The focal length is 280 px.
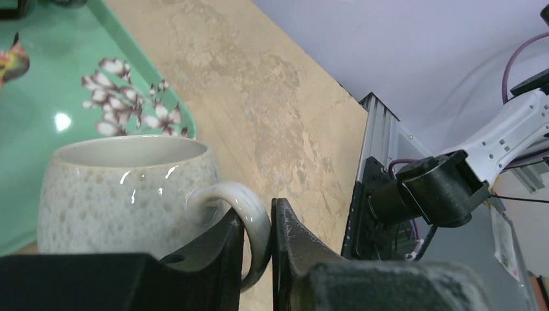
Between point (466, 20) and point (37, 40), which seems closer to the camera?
point (37, 40)

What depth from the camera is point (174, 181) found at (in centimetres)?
12.2

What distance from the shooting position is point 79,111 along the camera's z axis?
0.825 ft

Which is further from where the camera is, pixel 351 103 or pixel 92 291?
pixel 351 103

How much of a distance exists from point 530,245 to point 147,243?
1.190 metres

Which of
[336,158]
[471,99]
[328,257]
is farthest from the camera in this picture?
[471,99]

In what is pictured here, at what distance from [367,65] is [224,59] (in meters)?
0.330

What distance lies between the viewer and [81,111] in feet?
0.829

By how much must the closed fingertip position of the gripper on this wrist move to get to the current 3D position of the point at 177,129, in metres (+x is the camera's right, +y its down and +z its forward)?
(-0.102, -0.056, 0.155)

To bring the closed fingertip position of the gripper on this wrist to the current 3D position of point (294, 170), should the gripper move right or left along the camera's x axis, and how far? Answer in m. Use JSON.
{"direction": "right", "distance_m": 0.029}

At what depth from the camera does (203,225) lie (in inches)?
5.00

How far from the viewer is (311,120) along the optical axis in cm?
46.5

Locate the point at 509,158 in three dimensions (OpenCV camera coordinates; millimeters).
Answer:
(308, 0, 367)

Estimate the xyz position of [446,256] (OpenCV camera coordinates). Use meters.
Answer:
(0.310, 0.182, 0.510)

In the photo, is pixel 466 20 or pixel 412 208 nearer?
pixel 412 208

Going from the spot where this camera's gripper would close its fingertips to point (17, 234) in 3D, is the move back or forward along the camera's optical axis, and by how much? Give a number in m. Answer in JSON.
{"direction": "forward", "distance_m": 0.044}

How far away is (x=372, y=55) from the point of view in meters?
0.572

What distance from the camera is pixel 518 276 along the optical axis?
0.661 m

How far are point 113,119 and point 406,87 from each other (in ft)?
1.830

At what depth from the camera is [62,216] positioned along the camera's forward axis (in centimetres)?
11.5

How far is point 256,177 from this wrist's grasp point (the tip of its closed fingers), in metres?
0.197

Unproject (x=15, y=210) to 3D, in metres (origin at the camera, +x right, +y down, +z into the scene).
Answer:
(-0.188, 0.038, 0.197)

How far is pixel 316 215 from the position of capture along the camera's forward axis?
376 mm

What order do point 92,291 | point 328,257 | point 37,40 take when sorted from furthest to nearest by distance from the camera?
1. point 37,40
2. point 328,257
3. point 92,291

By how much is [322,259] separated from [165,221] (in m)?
0.073

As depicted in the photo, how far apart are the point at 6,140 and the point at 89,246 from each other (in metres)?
0.170

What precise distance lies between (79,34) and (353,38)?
0.465 metres
